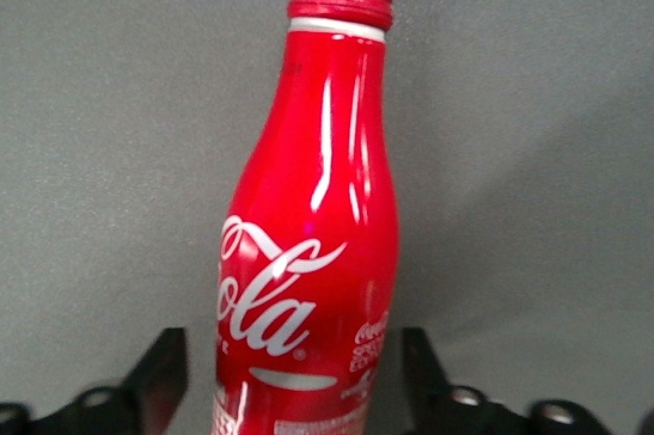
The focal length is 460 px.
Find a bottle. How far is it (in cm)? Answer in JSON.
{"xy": [307, 265], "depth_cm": 11.2}
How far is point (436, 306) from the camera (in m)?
0.164
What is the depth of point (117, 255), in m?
0.171
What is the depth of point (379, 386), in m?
0.167
